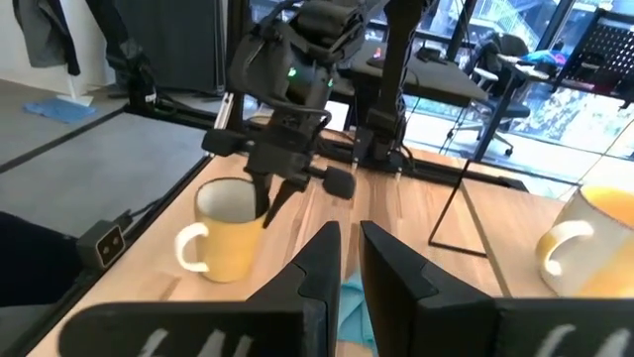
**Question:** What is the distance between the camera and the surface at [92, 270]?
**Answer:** The surface at [92, 270] lies at roughly 0.41 m from the camera.

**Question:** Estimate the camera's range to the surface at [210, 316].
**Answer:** The scene depth at the surface at [210, 316] is 0.03 m.

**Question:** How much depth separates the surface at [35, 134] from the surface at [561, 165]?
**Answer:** Measured from the camera, the surface at [561, 165] sits behind the surface at [35, 134] by 1.18 m.

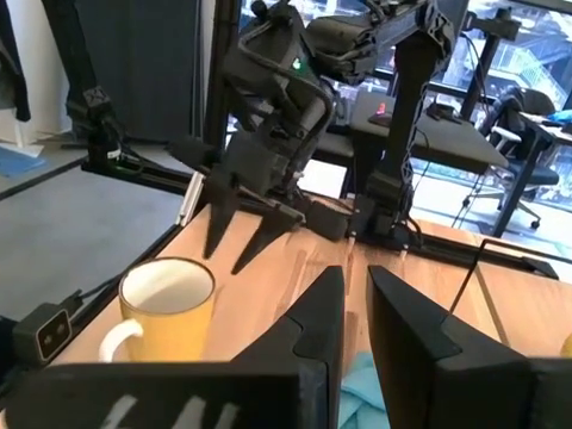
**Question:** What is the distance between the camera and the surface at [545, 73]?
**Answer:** The surface at [545, 73] lies at roughly 3.34 m from the camera.

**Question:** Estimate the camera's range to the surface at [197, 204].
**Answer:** The scene depth at the surface at [197, 204] is 0.81 m.

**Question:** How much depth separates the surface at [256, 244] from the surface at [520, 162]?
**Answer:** Measured from the camera, the surface at [520, 162] sits behind the surface at [256, 244] by 2.59 m.

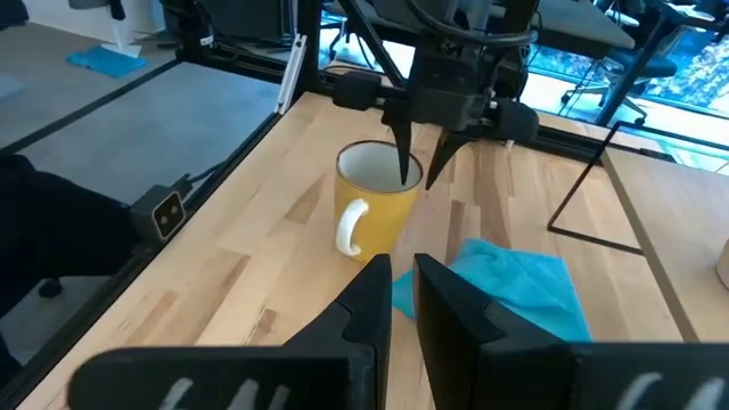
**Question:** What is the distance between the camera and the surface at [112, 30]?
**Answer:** The surface at [112, 30] lies at roughly 2.81 m from the camera.

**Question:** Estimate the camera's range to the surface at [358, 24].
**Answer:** The scene depth at the surface at [358, 24] is 0.67 m.

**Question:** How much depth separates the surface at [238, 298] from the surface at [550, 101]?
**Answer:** Measured from the camera, the surface at [550, 101] sits behind the surface at [238, 298] by 2.64 m.

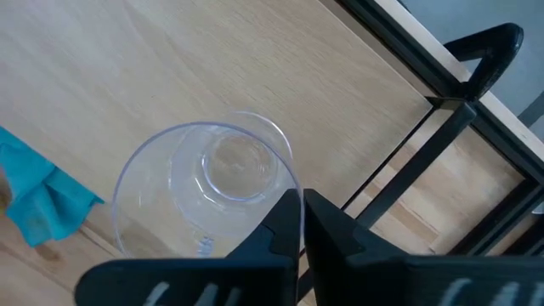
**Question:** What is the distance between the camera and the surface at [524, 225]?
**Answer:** The surface at [524, 225] lies at roughly 0.35 m from the camera.

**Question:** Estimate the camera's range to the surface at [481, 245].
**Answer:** The scene depth at the surface at [481, 245] is 0.34 m.

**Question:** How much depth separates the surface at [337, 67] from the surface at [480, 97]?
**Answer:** Measured from the camera, the surface at [480, 97] sits behind the surface at [337, 67] by 0.11 m.

